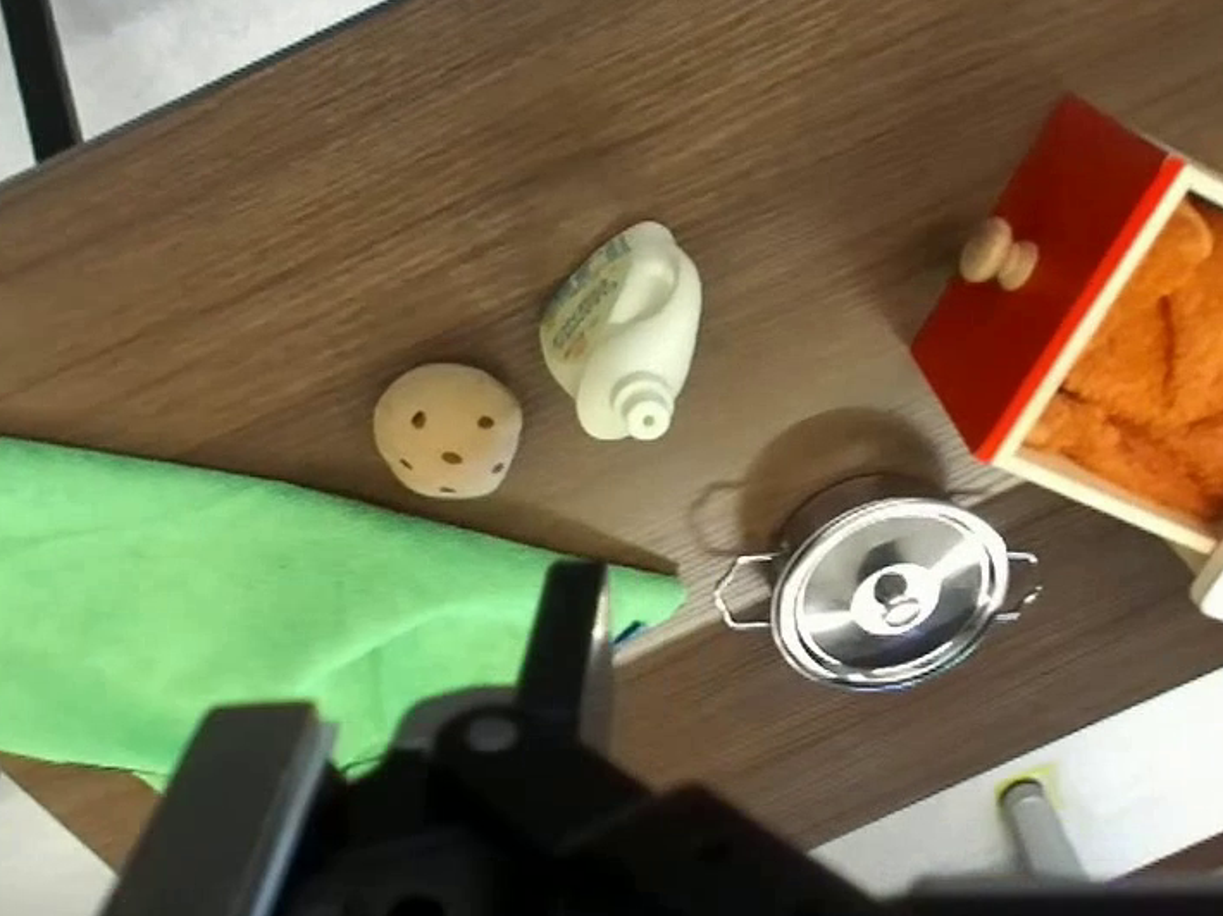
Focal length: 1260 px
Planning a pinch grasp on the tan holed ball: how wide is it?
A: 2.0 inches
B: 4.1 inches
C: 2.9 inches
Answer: A: 2.0 inches
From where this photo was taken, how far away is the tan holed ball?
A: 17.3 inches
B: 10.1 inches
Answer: A: 17.3 inches
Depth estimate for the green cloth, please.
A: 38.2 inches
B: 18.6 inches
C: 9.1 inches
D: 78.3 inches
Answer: B: 18.6 inches
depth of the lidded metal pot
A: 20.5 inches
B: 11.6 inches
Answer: A: 20.5 inches
